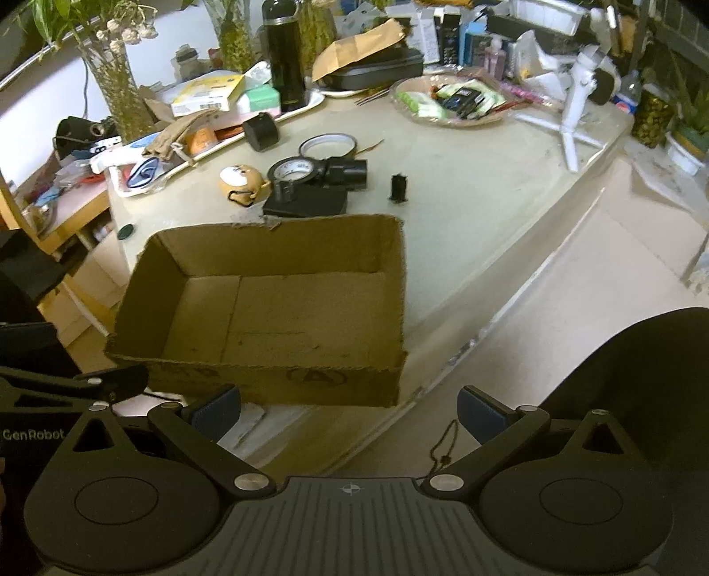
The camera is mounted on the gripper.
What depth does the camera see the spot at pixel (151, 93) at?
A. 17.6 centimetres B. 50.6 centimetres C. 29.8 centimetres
B. 50.6 centimetres
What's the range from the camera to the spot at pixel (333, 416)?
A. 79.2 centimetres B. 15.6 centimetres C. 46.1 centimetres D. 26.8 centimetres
D. 26.8 centimetres
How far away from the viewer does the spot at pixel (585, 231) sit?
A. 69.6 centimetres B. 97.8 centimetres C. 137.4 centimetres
B. 97.8 centimetres
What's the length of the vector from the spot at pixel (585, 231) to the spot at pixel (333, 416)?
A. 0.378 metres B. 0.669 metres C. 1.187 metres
C. 1.187 metres
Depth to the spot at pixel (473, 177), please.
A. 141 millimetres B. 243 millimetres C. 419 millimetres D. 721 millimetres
C. 419 millimetres
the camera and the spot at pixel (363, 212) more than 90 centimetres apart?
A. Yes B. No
B. No
